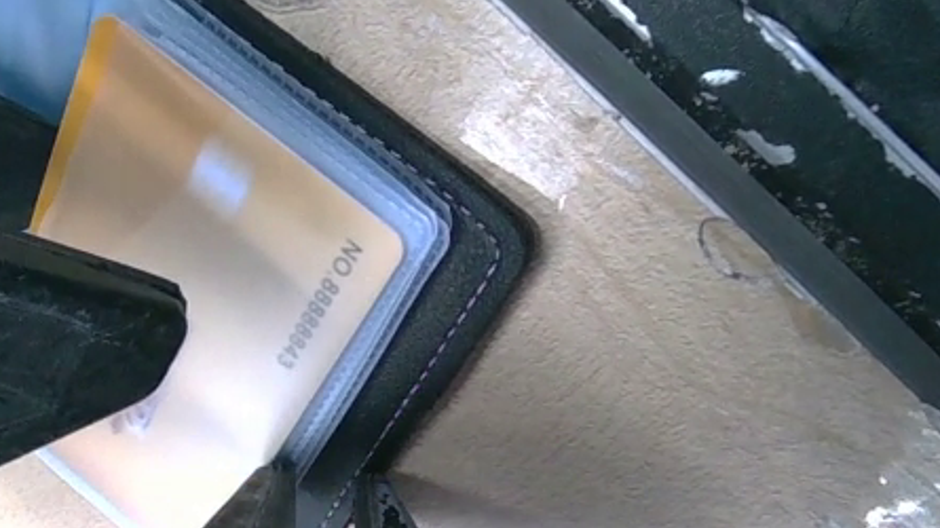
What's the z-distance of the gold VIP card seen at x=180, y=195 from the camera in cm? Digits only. 13.0
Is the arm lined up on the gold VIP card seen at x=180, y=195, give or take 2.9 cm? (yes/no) no
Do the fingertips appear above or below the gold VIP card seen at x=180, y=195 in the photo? below
